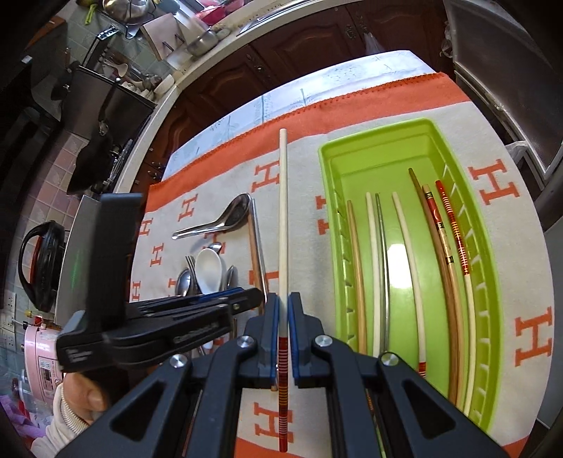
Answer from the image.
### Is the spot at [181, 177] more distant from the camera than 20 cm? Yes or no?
yes

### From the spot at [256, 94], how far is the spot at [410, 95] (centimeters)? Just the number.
70.9

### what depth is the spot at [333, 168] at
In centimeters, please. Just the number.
20.1

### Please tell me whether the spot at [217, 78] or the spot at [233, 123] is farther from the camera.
spot at [217, 78]

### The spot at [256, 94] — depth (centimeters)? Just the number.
71.6

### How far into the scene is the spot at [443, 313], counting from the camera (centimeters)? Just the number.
12.9

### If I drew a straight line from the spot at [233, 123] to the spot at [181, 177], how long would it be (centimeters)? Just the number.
16.1

